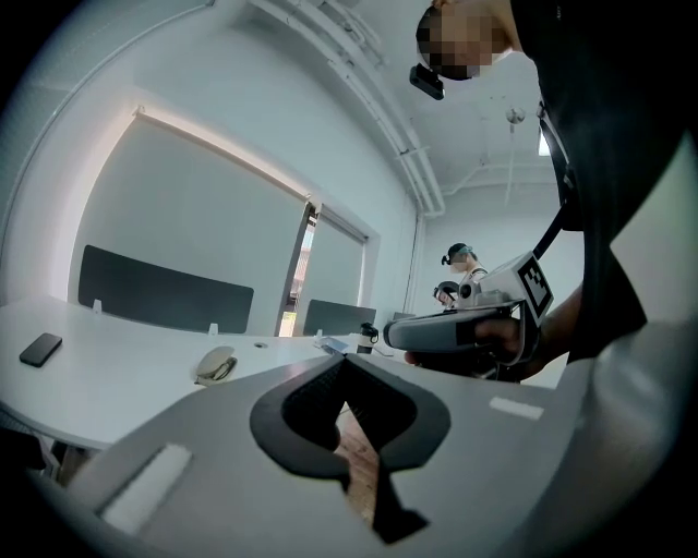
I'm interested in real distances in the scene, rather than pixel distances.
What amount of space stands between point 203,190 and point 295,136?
0.68 m

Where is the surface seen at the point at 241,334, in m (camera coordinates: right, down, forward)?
(-0.522, 0.288, 0.716)

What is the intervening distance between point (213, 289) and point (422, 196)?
2.79m

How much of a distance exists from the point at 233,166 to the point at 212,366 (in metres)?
1.03

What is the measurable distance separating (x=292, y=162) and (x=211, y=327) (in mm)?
1038

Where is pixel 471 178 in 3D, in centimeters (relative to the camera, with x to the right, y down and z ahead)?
(216.6, -170.5, 219.8)

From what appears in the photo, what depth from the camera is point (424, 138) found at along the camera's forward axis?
1850mm

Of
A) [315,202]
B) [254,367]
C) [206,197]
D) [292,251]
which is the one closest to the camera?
[254,367]

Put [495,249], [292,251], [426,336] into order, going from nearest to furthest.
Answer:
[426,336]
[292,251]
[495,249]

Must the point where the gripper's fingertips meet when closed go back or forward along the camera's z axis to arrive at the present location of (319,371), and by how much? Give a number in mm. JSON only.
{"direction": "back", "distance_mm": 28}

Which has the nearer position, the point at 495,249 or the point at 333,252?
the point at 333,252

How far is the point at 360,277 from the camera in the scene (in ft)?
5.63

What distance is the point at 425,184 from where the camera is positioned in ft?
7.02

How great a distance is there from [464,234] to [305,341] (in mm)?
2724

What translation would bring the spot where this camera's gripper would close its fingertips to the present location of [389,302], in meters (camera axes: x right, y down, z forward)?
(0.528, 0.271, 1.879)

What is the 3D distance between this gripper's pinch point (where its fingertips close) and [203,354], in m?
0.65

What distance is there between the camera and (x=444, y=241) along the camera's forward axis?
2.47 metres

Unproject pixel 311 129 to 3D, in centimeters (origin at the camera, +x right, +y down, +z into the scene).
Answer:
(-26.2, -110.2, 97.4)

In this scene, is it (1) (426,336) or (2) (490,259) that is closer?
(1) (426,336)

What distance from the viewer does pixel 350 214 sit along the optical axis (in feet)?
4.59

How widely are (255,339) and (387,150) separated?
2347mm

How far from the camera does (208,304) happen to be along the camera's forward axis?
0.60 metres

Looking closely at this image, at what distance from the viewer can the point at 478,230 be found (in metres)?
2.13

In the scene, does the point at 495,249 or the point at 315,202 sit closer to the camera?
the point at 315,202

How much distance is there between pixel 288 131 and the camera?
0.85m

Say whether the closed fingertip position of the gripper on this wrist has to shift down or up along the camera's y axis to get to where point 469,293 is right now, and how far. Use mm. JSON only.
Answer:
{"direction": "up", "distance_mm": 32}

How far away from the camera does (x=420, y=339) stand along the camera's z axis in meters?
0.13
